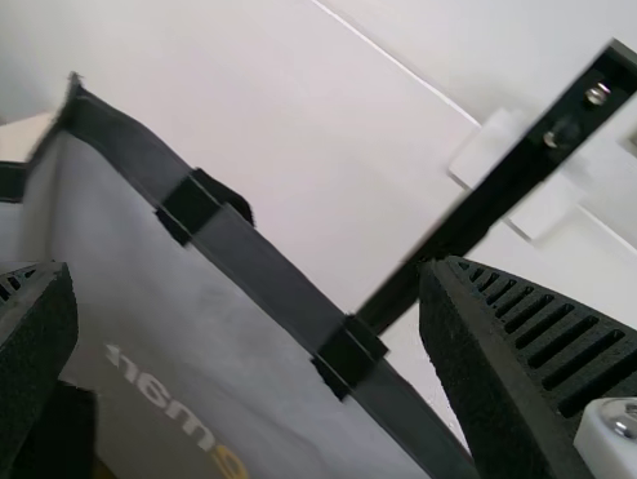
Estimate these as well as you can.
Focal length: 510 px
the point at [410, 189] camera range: 516mm.
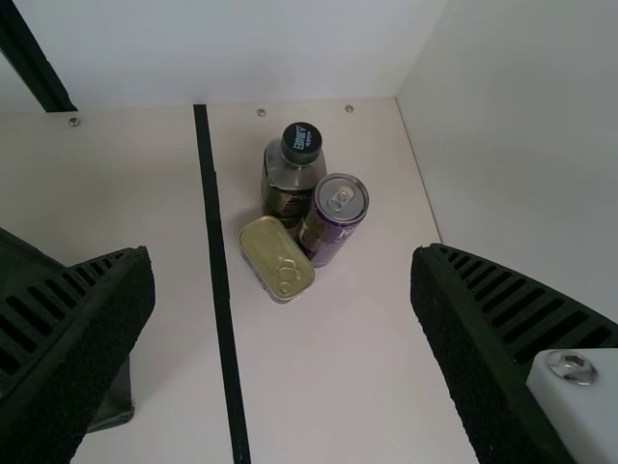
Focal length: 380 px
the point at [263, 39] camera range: 475mm.
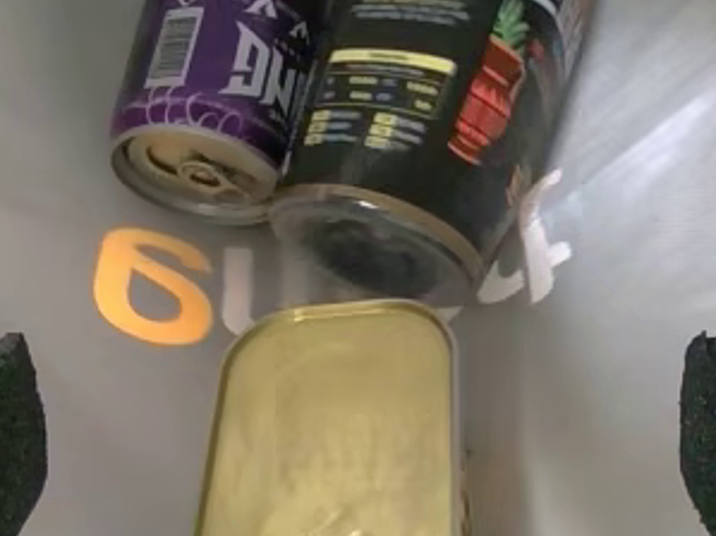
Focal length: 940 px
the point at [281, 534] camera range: 198mm.
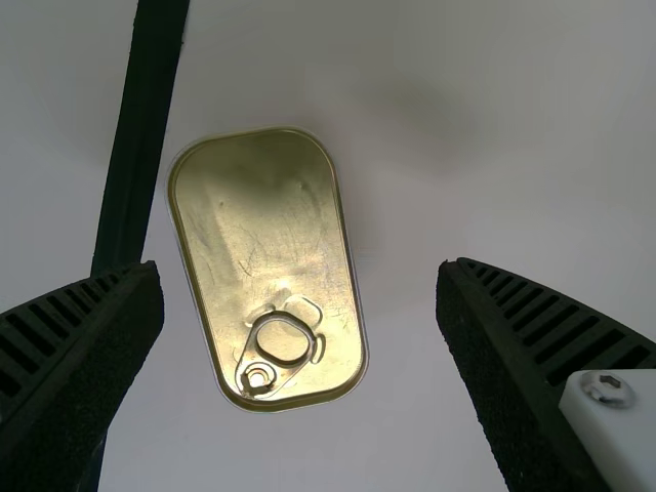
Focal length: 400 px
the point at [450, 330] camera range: 106mm.
